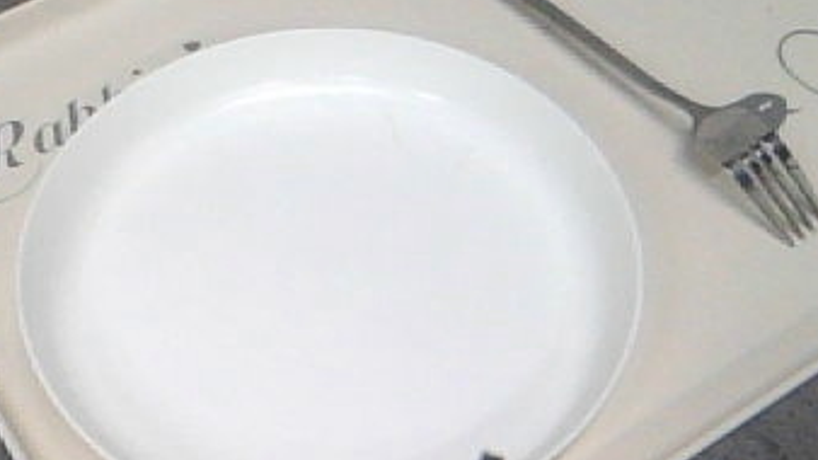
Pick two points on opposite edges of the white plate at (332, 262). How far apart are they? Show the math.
Actual span ~ 18.2 cm
Opposite edges: (18, 280), (640, 280)
Span in pixels = 640 - 18 = 622 px
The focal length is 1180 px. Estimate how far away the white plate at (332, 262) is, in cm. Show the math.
Depth = focal length * actual span / span in pixels = 1180 * 18.2 / 622 = 34.5 cm
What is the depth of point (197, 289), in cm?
36.5
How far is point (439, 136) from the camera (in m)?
0.396
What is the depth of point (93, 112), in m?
0.413
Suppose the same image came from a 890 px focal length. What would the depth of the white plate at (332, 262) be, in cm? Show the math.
Depth = focal length * actual span / span in pixels = 890 * 18.2 / 622 = 26.0 cm
